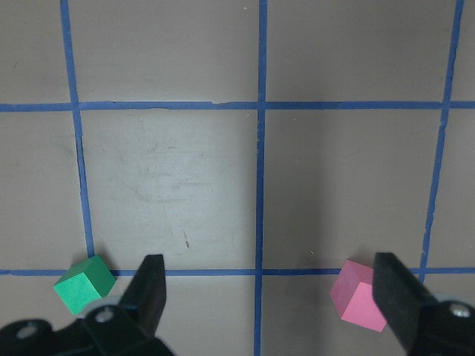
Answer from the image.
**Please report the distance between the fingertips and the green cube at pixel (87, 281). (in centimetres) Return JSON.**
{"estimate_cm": 37.4}

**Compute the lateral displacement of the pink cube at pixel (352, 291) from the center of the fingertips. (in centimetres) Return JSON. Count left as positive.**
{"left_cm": -12.4}

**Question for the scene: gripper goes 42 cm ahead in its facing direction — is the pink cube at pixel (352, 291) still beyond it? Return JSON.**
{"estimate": false}

